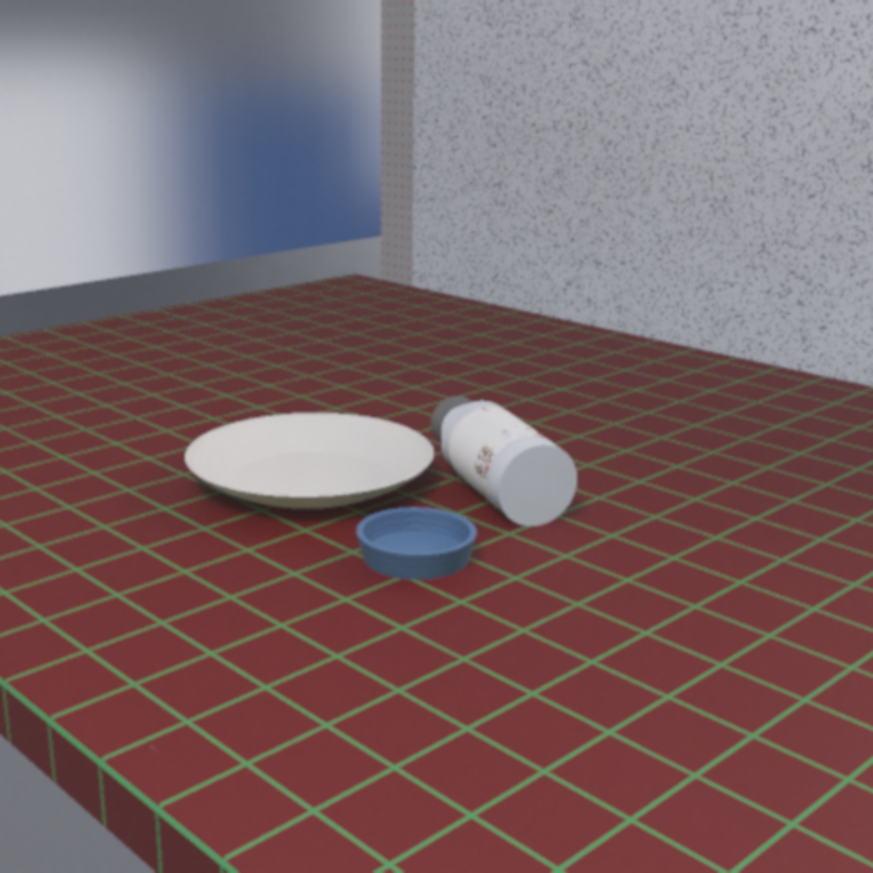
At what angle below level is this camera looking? 19 degrees
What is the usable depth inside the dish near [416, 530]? 10 mm
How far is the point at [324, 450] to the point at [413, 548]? 151 mm
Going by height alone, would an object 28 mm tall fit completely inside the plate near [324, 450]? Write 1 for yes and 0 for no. 0
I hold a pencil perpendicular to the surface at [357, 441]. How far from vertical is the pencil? 30 degrees
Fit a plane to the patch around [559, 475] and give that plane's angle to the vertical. 0 degrees
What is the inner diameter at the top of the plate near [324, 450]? 134 mm
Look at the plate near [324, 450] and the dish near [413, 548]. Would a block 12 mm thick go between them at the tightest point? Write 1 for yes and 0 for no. 1
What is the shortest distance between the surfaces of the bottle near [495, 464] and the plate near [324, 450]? 5 mm
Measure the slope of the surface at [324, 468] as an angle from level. 0 degrees
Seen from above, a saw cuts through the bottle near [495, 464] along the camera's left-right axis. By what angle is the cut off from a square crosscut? 22 degrees
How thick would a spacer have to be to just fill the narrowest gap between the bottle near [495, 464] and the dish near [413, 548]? 25 mm
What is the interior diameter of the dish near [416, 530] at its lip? 52 mm
